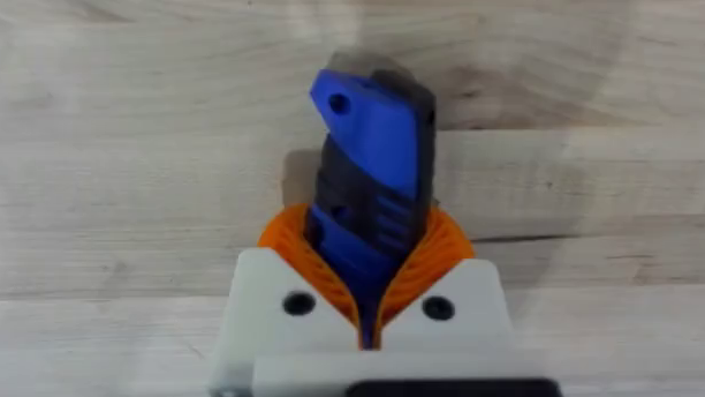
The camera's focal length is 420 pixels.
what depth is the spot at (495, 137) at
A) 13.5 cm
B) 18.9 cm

B)

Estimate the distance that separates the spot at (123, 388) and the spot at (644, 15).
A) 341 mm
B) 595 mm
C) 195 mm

A)

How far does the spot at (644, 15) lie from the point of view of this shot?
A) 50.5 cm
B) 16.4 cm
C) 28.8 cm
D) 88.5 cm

B)

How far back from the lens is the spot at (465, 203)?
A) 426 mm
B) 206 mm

B)

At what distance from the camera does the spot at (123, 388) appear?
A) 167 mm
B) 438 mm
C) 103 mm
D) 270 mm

D)

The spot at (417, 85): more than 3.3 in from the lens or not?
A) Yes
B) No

A)

